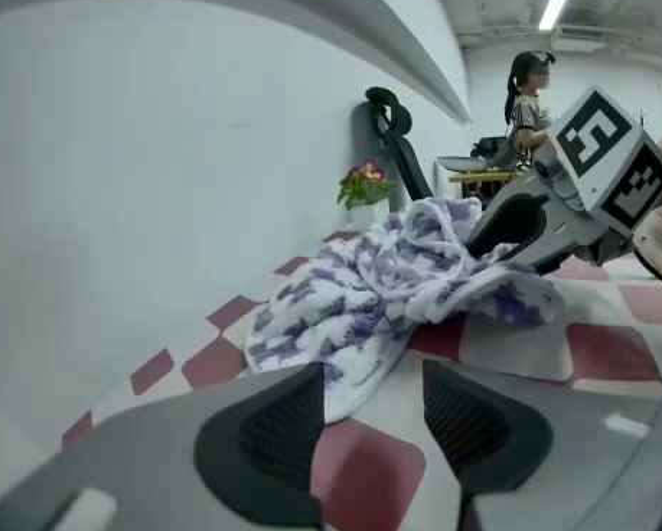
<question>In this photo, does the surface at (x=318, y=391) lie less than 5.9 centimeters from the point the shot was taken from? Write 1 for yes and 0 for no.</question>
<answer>0</answer>
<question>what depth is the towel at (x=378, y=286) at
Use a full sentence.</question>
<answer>Measured from the camera, the towel at (x=378, y=286) is 20.6 centimeters away.</answer>
